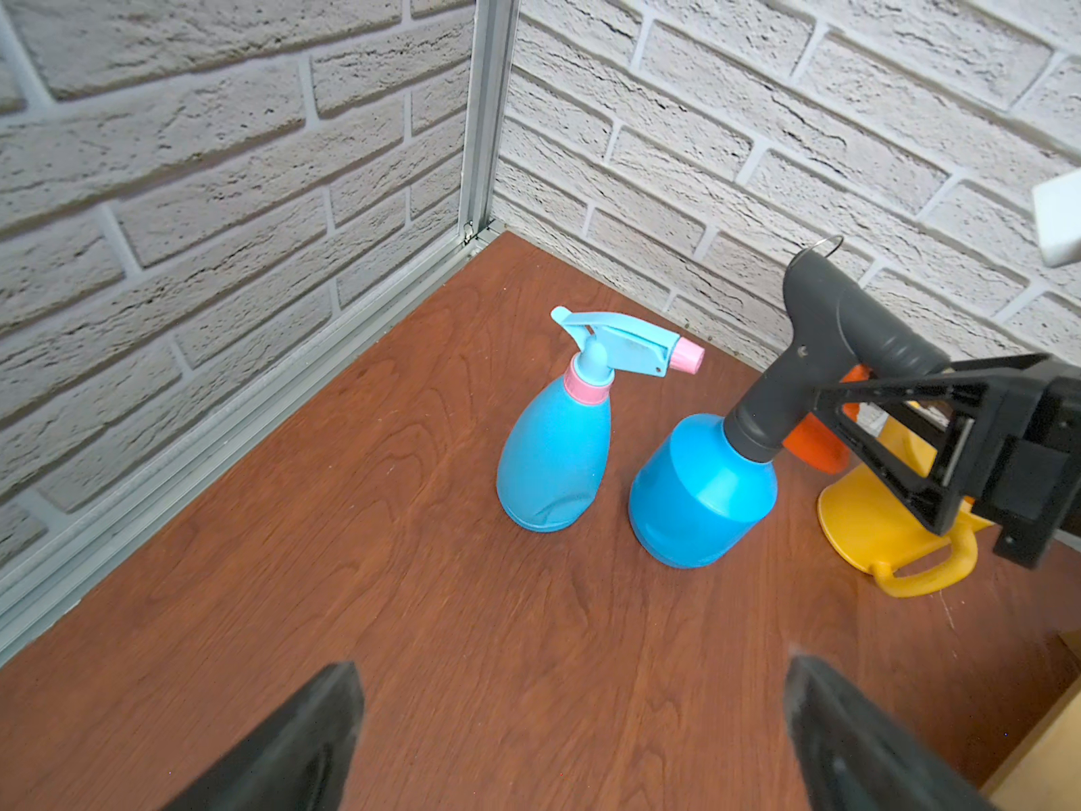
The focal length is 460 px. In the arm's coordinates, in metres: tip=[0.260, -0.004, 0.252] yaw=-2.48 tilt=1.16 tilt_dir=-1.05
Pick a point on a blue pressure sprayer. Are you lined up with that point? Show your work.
Blue pressure sprayer: at (557, 443)
Spot straight below the gripper: (463, 760)
Offset right in the image: about 0.030 m
Offset up in the image: about 0.159 m
Image right, in the arm's axes = (cos(yaw), sin(yaw)) = (cos(-2.48), sin(-2.48)) = (-0.789, -0.614)
Image up, in the arm's axes = (-sin(yaw), cos(yaw)) = (0.614, -0.789)
Move = offset right * image right + offset up * image up = 0.030 * (-0.789, -0.614) + 0.159 * (0.614, -0.789) = (0.074, -0.144) m
Target = tip + move = (0.260, -0.004) + (0.074, -0.144) = (0.334, -0.148) m
Length of the move = sqrt(0.074^2 + (-0.144)^2) = 0.162 m
Lined up (within 0.02 m)? 0.162 >= 0.02, so no
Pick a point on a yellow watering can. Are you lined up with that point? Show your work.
Yellow watering can: at (877, 536)
Spot straight below the gripper: (463, 760)
Offset right in the image: about 0.349 m
Offset up in the image: about 0.159 m
Image right, in the arm's axes = (cos(yaw), sin(yaw)) = (cos(-2.48), sin(-2.48)) = (-0.789, -0.614)
Image up, in the arm's axes = (-sin(yaw), cos(yaw)) = (0.614, -0.789)
Move = offset right * image right + offset up * image up = 0.349 * (-0.789, -0.614) + 0.159 * (0.614, -0.789) = (-0.178, -0.340) m
Target = tip + move = (0.260, -0.004) + (-0.178, -0.340) = (0.082, -0.344) m
Length of the move = sqrt((-0.178)^2 + (-0.340)^2) = 0.384 m
Lined up (within 0.02 m)? 0.384 >= 0.02, so no
